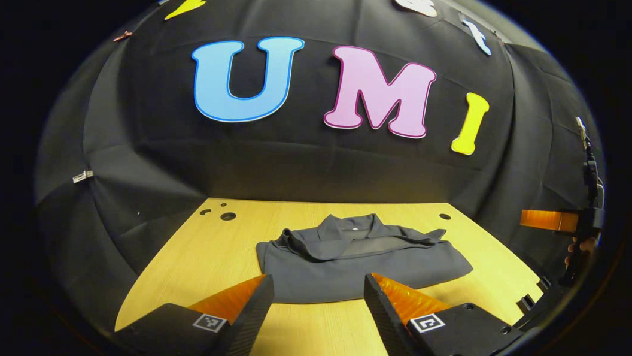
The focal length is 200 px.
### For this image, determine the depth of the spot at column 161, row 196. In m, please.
0.570

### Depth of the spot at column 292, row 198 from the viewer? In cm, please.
70.0

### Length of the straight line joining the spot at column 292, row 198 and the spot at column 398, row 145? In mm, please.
435

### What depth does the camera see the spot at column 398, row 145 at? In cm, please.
59.7

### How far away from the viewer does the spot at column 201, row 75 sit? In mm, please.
415

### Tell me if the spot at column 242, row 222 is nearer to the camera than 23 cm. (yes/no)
No.

